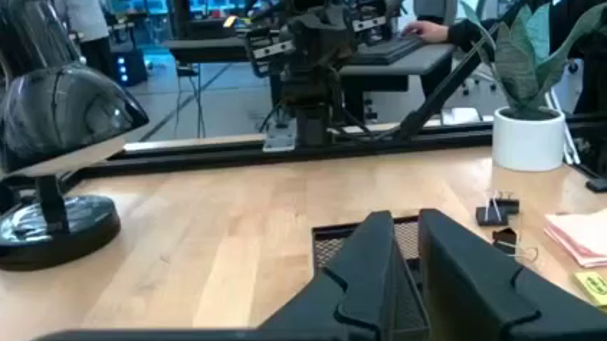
- Of the surface at 84,276 and the surface at 271,170, is the latter farther from the camera? Return a boolean.
- True
- Of the surface at 285,274 and the surface at 370,259, is the latter farther from the camera? Return a boolean.
- False
- Of the surface at 122,141 and the surface at 406,79, is the latter farther from the camera? Return a boolean.
- True
- What's the depth of the surface at 416,249 in this frame? Give it in metres.
- 0.463 m.
- Roughly how far is the surface at 285,274 from the surface at 406,79 in the actual scene? Give it in metres.
- 0.787 m.
- Length of the straight line joining the surface at 271,170 and the surface at 84,276? Give it in metres.
- 0.304 m.
- Between the surface at 416,249 and the surface at 370,259, how far is it? Give it in metres.
- 0.403 m.
